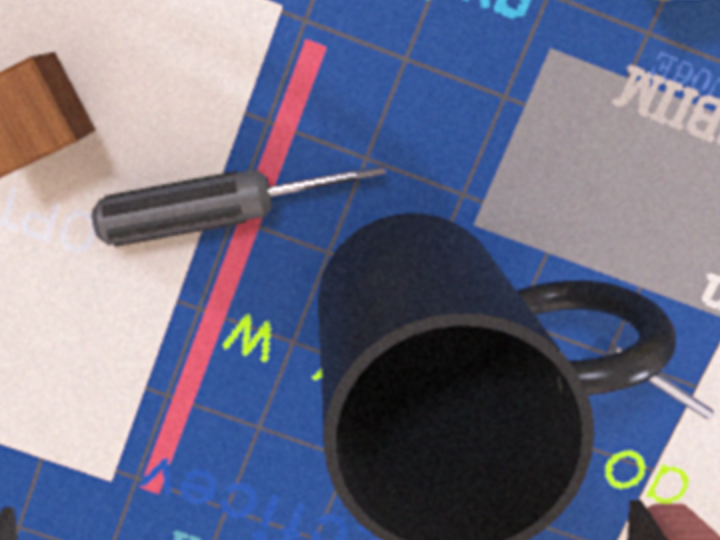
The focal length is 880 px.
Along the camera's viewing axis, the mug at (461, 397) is 0.32 m out.
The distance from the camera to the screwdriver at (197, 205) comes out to 0.30 m.
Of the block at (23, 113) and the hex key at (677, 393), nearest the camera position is the block.
